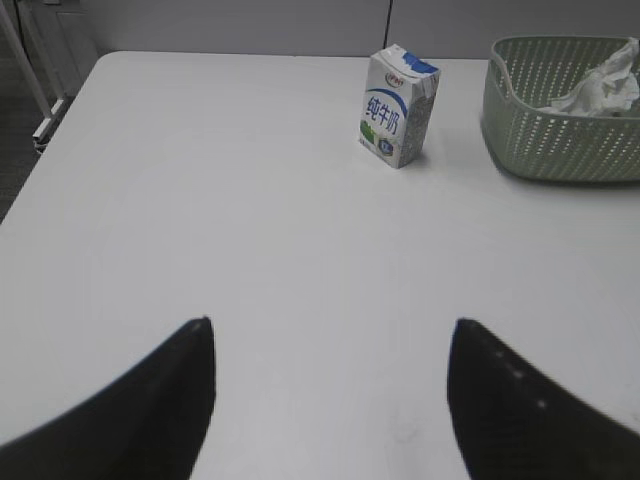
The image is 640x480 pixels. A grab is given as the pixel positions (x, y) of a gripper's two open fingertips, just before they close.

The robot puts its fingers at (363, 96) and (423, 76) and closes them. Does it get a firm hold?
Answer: Yes

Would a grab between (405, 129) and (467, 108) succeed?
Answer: No

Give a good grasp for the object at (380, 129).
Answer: [[358, 82], [442, 97]]

